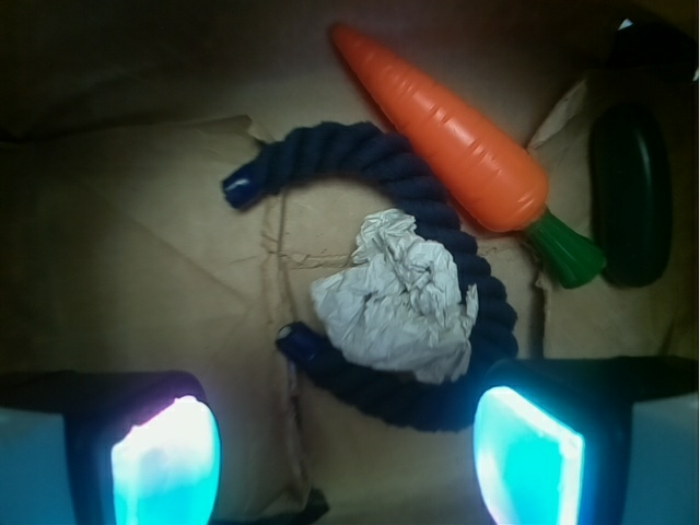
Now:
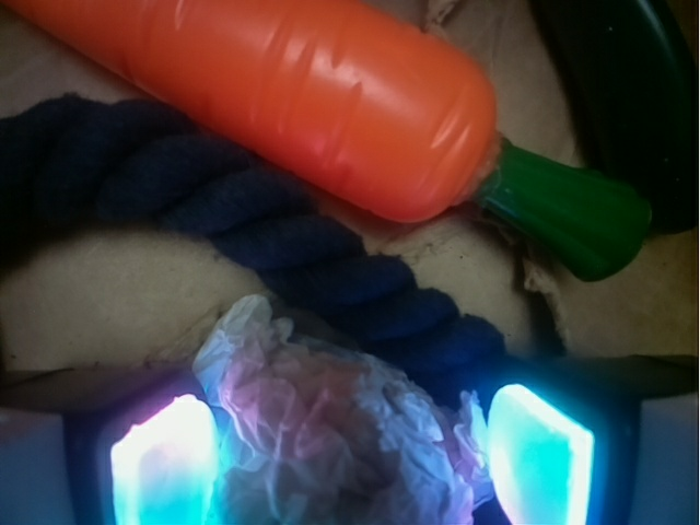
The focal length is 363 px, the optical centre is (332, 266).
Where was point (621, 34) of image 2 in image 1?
[626, 176]
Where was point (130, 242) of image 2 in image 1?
[360, 198]
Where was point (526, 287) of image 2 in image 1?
[536, 284]
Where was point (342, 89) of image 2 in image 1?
[491, 169]
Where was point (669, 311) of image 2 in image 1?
[614, 330]
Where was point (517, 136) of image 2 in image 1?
[557, 209]
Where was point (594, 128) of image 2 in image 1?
[599, 217]
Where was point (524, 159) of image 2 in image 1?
[554, 220]
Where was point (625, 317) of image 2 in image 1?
[586, 322]
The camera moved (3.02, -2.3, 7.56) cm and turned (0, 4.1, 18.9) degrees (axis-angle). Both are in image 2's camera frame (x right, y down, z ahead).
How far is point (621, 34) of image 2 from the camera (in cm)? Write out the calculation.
Match in image 1: (626, 176)
Lens distortion: too large to triangulate
Depth by eye: about 6.3 cm
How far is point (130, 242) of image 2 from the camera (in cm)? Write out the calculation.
Match in image 1: (360, 198)
Lens distortion: small
With the camera's turn undone = (360, 198) rotated by (0, -4.1, -18.9) degrees = (311, 197)
Parallax in x = 311 - 130 = 181 px
Pixels from centre = 311 - 332 = -21 px
Depth = (focal length * move right - pixels from centre * move ahead) / parallax = (363 * 3.02 - (-21) * 7.56) / 181 = (1096.26 - (-158.76)) / 181 = 1255.02 / 181 = 6.9 cm
